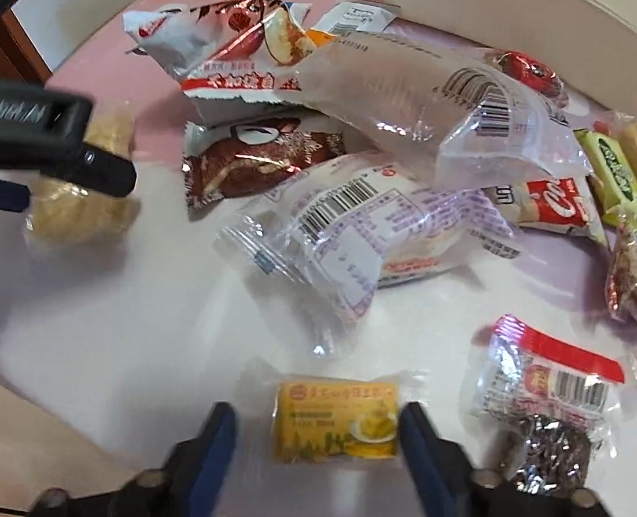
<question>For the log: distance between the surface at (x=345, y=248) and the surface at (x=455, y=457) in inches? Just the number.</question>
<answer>2.7</answer>
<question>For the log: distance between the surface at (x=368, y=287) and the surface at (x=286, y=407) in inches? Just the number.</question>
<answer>1.9</answer>
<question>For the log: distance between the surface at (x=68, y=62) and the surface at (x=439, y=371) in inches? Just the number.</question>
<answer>17.9</answer>
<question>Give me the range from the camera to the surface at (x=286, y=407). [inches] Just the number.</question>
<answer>4.4</answer>
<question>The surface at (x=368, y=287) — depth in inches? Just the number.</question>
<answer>4.0</answer>
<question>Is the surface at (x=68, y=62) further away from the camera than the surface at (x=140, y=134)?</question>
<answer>yes</answer>
